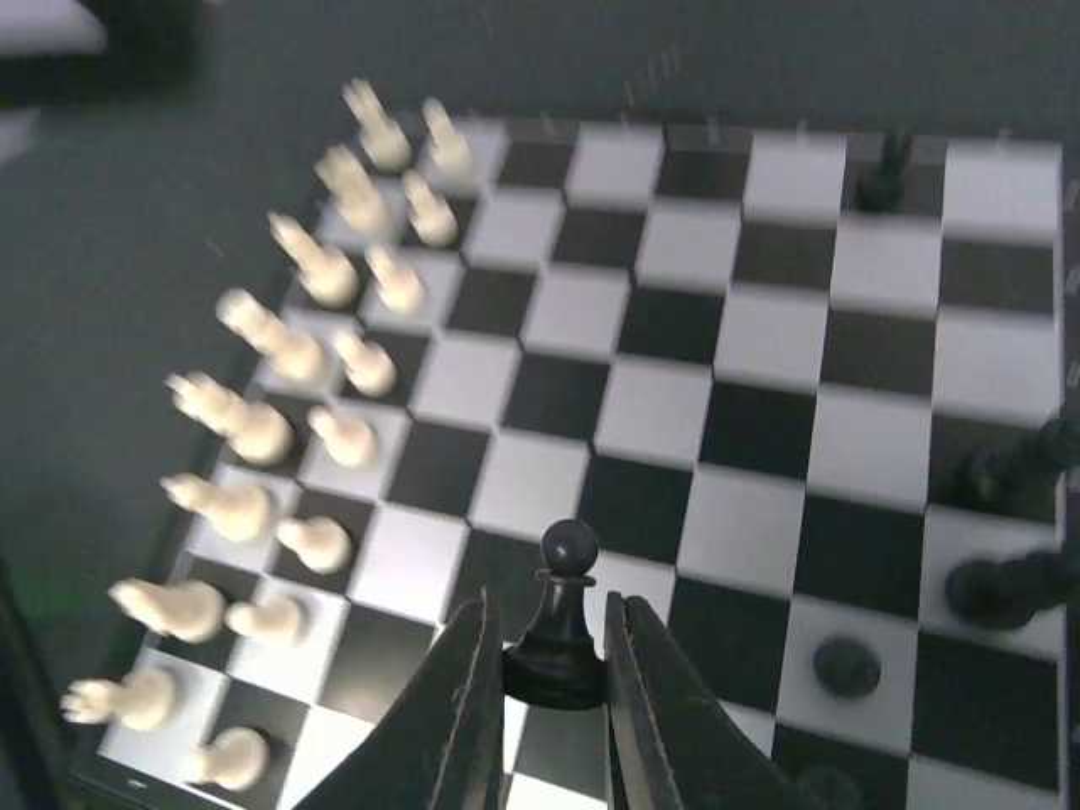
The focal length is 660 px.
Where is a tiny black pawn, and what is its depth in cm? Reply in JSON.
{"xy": [880, 189], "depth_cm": 21.6}
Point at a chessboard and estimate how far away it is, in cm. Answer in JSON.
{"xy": [665, 345], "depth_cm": 21.6}
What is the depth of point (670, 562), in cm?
18.9
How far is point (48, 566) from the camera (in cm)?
25.0
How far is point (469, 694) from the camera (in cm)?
6.4
